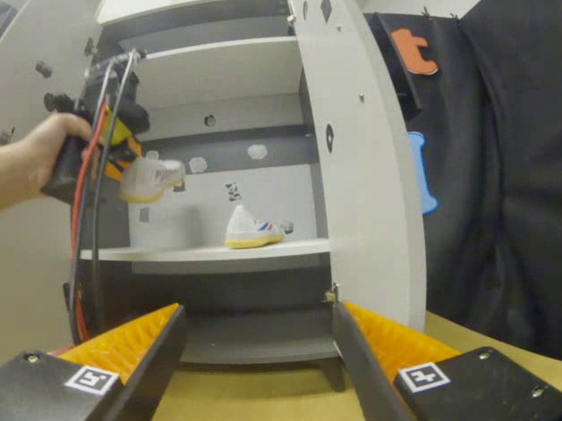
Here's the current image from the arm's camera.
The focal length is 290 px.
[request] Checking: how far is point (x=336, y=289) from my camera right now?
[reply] 37.3 centimeters
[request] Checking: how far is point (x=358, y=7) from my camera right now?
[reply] 19.7 centimeters
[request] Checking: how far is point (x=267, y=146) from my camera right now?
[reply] 71.5 centimeters
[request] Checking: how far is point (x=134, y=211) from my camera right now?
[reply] 70.4 centimeters
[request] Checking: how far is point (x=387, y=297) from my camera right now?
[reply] 21.1 centimeters
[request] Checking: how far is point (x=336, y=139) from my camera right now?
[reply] 32.2 centimeters
